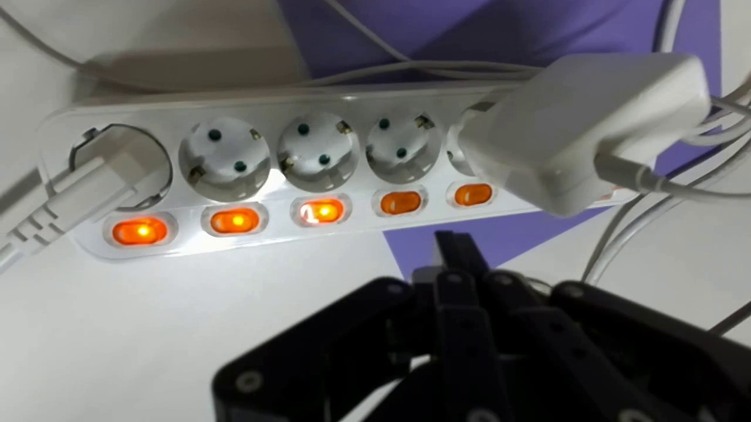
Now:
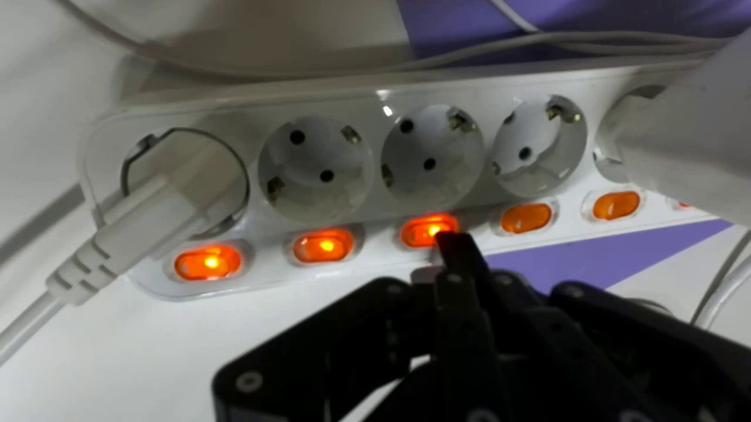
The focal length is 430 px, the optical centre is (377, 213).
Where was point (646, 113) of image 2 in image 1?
[480, 122]
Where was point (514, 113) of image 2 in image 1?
[387, 121]
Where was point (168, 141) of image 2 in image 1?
[107, 133]
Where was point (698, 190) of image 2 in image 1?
[500, 176]
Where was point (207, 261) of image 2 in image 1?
[140, 230]
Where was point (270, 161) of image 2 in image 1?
[191, 153]
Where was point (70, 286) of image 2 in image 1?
[26, 239]
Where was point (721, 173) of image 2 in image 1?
[505, 163]
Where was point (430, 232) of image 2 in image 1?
[321, 212]
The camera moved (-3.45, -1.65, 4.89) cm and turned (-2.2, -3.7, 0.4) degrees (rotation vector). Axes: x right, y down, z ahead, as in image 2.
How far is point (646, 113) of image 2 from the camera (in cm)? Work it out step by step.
Same point in image 1: (480, 122)
Lens distortion: small
With the camera's turn undone = (480, 122) rotated by (2.2, 3.7, -0.4) degrees = (510, 102)
Shift in x = 510 - 646 = -136 px
Pixels from centre = 510 - 377 = 133 px
Depth = (focal length · move right - pixels from centre · move ahead) / shift = (430 · (-3.45) - 133 · 4.89) / (-136) = (-1483.5 - 650.37) / (-136) = -2133.87 / (-136) = 15.7 cm
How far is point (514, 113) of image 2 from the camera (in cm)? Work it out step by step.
Same point in image 1: (387, 121)
Lens distortion: small
With the camera's turn undone = (387, 121) rotated by (2.2, 3.7, -0.4) degrees = (414, 103)
Shift in x = 414 - 514 = -100 px
Pixels from centre = 414 - 377 = 37 px
Depth = (focal length · move right - pixels from centre · move ahead) / shift = (430 · (-3.45) - 37 · 4.89) / (-100) = (-1483.5 - 180.93) / (-100) = -1664.43 / (-100) = 16.6 cm
